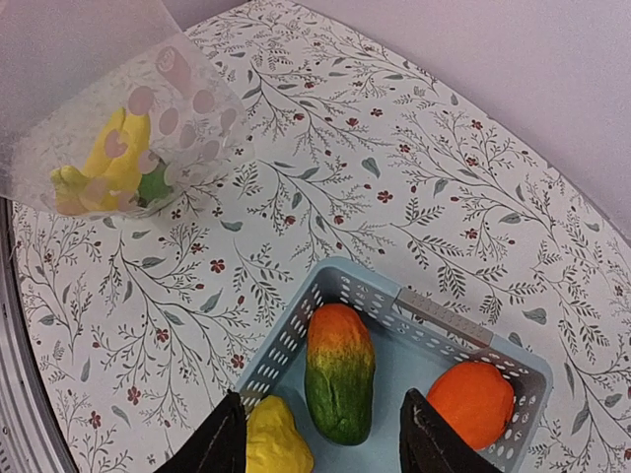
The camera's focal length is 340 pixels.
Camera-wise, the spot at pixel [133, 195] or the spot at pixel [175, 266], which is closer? The spot at pixel [133, 195]
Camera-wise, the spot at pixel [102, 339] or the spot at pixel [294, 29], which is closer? The spot at pixel [102, 339]
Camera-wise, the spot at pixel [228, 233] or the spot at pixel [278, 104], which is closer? The spot at pixel [228, 233]
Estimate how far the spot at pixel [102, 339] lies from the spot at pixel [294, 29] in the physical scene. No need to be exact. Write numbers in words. Six hundred thirteen millimetres
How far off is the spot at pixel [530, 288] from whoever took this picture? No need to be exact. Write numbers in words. Three hundred twelve millimetres
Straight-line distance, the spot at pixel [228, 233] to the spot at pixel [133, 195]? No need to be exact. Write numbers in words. One hundred thirteen millimetres
